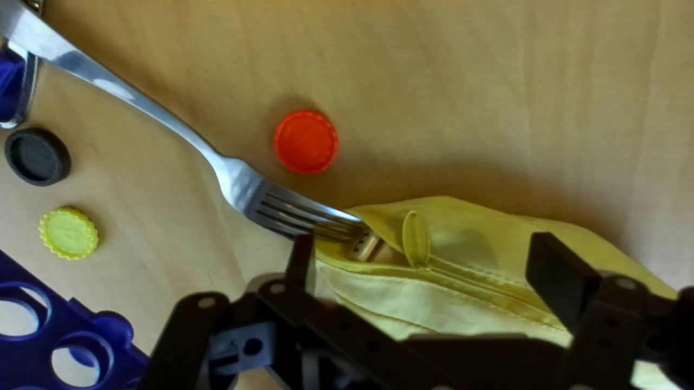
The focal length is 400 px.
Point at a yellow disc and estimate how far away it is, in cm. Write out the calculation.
Pixel: (69, 233)
Opposite edges: (48, 213), (90, 254)
Size in pixels = √((90 - 48)² + (254 - 213)²) = 59 px
Actual size ≈ 3.2 cm
Depth = focal length · actual size / size in pixels = 400 · 3.2 / 59 = 21.7 cm
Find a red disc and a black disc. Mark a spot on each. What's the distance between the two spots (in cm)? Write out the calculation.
Red disc: at (306, 142), depth ≈ 19.6 cm
Black disc: at (37, 157), depth ≈ 21.5 cm
Difference in the image plane ≈ 14.8 cm
Depth difference = 21.5 - 19.6 = 1.9 cm
Total distance = √(difference in the image plane² + depth difference²) = √(14.8² + 1.9²) = 14.9 cm
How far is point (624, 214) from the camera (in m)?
0.20
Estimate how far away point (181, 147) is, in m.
0.21
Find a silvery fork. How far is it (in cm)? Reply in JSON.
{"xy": [163, 117], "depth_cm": 20.0}
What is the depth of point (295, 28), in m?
0.18
